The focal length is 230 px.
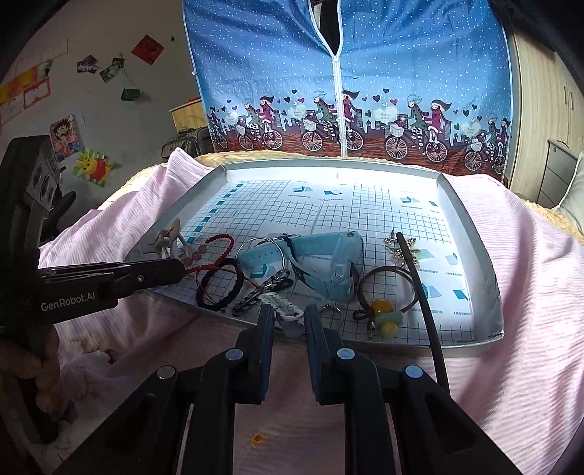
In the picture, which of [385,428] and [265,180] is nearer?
[385,428]

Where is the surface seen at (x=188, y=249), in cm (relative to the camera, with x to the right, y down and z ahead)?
(-11.3, -0.7, 23.8)

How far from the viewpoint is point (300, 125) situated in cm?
85.9

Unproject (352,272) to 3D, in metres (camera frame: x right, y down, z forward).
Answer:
(0.043, 0.012, 0.147)

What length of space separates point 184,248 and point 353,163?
9.82 inches

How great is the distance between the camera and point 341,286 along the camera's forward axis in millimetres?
146

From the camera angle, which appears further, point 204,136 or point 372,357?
point 204,136

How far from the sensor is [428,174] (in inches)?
9.96

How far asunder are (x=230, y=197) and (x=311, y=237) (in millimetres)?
175

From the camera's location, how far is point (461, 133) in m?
0.57

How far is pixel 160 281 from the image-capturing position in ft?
0.45

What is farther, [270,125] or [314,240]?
[270,125]

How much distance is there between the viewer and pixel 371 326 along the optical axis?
5.47 inches

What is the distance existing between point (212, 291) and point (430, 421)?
0.620ft

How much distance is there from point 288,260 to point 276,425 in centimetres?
13.5

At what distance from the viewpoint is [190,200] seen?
0.29m

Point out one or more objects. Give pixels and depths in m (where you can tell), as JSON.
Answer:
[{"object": "white braided bracelet", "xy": [283, 305]}, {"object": "silver gridded tray", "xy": [468, 224], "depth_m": 0.172}]

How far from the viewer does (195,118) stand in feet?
3.96
